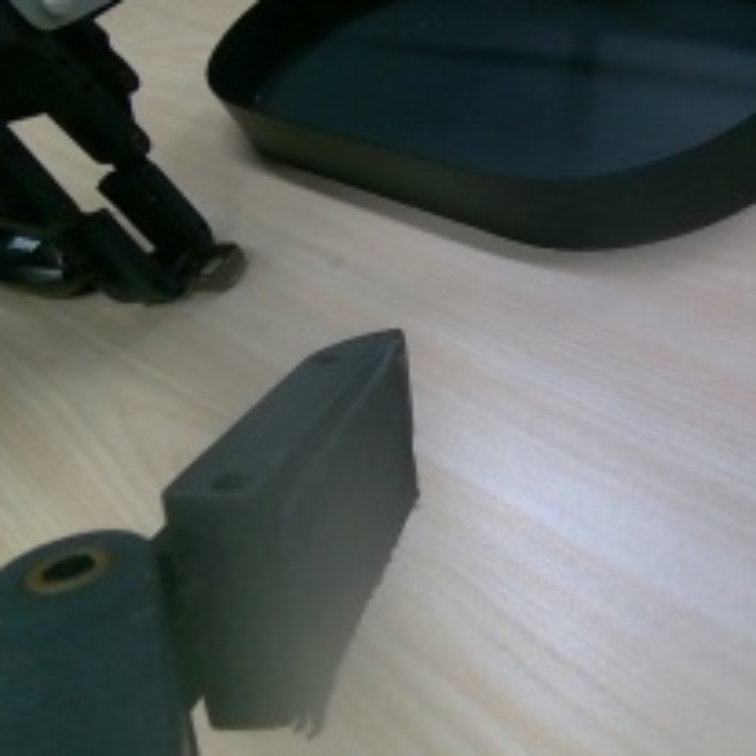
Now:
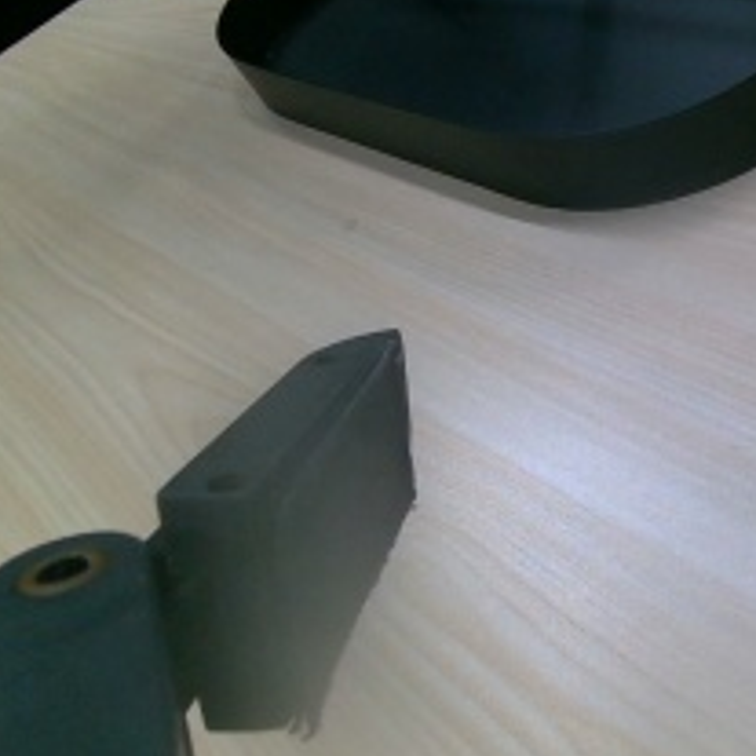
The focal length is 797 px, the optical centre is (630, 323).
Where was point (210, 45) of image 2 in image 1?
[198, 84]
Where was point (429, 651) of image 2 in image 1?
[411, 684]
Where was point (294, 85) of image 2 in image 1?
[281, 125]
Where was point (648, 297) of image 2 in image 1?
[630, 337]
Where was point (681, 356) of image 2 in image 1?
[661, 394]
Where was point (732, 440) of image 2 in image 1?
[711, 475]
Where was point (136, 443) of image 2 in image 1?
[116, 476]
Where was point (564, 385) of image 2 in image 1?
[547, 421]
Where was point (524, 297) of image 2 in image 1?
[508, 335]
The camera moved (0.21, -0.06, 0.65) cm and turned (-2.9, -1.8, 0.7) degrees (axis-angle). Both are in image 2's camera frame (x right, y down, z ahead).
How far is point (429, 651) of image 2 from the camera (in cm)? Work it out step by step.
Match in image 1: (411, 684)
Lens distortion: small
Without the rotation = (411, 684) rotated by (2.9, 1.8, -0.7) degrees = (446, 636)
Disparity in x = 446 − 429 = 17 px
Pixels from centre = 446 − 630 = -184 px
Depth = (focal length × move right − pixels from centre × move ahead) / disparity = (797 × 0.21 − (-184) × 0.65) / 17 = (167.37 − (-119.6)) / 17 = 286.97 / 17 = 16.9 cm
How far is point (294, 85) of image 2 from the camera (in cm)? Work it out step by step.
Match in image 1: (281, 125)
Lens distortion: small
Without the rotation = (281, 125) rotated by (2.9, 1.8, -0.7) degrees = (303, 89)
Disparity in x = 303 − 294 = 9 px, too small to triangulate
Depth by eye ≈ 29.6 cm
